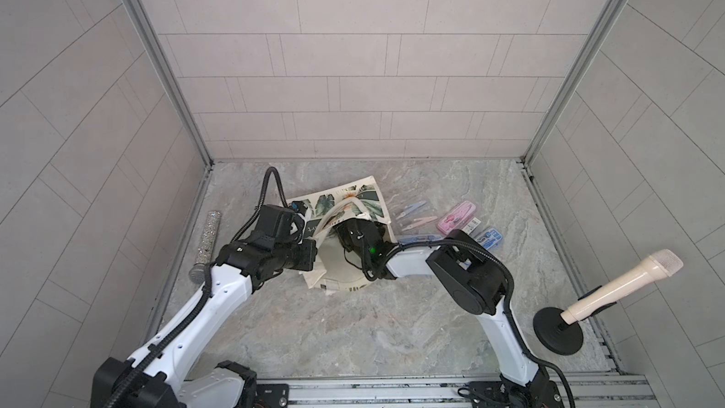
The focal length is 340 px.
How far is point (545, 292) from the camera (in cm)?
90.2
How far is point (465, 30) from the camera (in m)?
0.909
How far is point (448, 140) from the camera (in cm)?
120.3
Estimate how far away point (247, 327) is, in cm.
83.6
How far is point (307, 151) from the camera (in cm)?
123.4
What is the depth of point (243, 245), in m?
0.575
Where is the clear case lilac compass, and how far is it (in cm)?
(407, 209), 106.5 cm
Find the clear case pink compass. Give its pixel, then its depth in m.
(417, 222), 1.034 m
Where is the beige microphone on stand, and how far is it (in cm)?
(666, 263), 60.9 cm
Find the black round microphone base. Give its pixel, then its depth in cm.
(552, 331), 81.0 cm
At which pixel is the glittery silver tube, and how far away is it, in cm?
(210, 231), 97.2 cm
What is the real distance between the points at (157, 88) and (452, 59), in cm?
84.7
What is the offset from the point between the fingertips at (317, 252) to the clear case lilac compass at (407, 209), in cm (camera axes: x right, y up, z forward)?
25.5, 8.5, 25.7
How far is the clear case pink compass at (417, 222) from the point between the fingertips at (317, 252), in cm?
36.3
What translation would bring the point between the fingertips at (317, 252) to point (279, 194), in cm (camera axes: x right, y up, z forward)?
-7.1, 14.0, -9.6
